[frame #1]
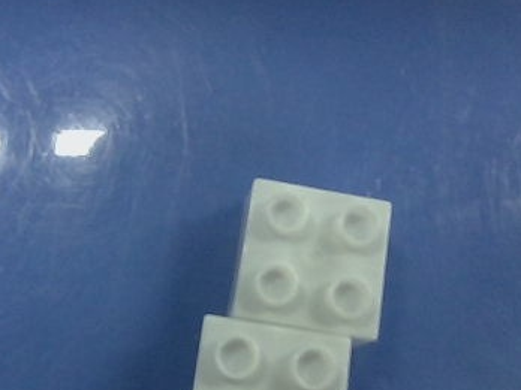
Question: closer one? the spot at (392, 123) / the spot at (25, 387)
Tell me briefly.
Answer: The spot at (25, 387), it seems.

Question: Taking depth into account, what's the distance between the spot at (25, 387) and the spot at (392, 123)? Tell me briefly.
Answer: Roughly 114 mm.

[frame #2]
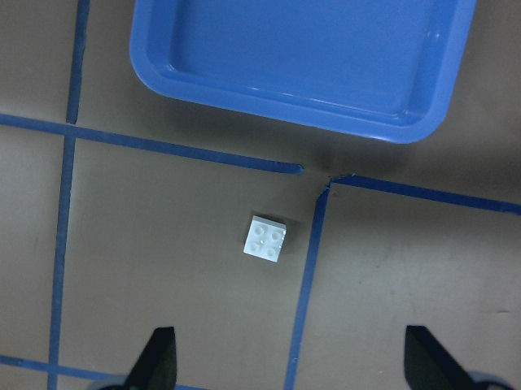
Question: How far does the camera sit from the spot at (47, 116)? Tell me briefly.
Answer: Roughly 328 mm from the viewpoint.

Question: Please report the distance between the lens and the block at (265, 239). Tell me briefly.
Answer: About 341 mm from the camera.

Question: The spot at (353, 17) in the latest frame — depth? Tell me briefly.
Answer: 314 mm, roughly.

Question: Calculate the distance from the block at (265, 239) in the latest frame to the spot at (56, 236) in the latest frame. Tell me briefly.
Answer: Just about 192 mm.

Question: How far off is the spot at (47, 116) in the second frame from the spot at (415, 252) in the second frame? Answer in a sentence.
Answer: They're about 351 mm apart.

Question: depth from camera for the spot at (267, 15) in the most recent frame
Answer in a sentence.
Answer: It's roughly 314 mm from the lens.

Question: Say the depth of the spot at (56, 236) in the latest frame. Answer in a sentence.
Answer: The spot at (56, 236) in the latest frame sits about 345 mm away.

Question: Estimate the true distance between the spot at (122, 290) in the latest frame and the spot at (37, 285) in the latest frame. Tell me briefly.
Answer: Close to 81 mm.

